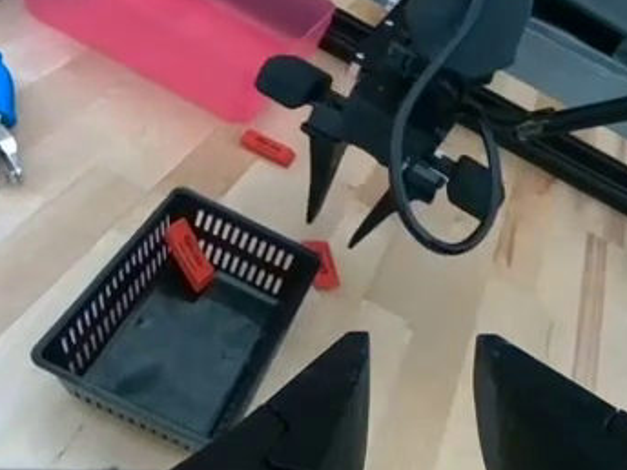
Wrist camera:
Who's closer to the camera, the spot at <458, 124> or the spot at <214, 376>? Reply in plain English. Comparing how far the spot at <458, 124> and the spot at <214, 376> are from the camera, the nearer is the spot at <214, 376>.
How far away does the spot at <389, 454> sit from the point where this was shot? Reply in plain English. From where the picture was taken, the spot at <389, 454> is about 392 mm away.
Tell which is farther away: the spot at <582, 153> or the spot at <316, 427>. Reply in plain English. Of the two, the spot at <582, 153> and the spot at <316, 427>, the farther is the spot at <582, 153>.
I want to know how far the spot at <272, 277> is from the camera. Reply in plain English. As far as I can tell, the spot at <272, 277> is 437 mm from the camera.
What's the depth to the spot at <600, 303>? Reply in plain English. Relative to the camera, the spot at <600, 303> sits at a depth of 563 mm.
